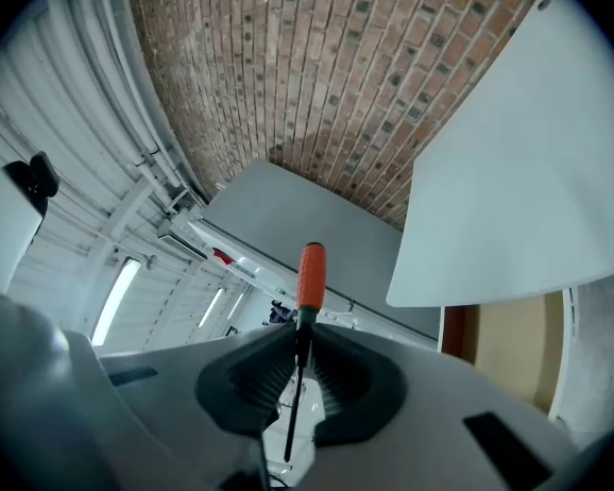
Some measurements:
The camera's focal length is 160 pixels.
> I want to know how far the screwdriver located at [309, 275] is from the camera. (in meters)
0.125
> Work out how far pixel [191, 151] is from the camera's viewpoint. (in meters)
1.277
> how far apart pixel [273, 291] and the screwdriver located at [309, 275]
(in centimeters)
115.1
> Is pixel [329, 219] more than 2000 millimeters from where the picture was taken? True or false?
false
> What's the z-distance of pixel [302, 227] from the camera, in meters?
0.788
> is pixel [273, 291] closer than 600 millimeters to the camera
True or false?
false
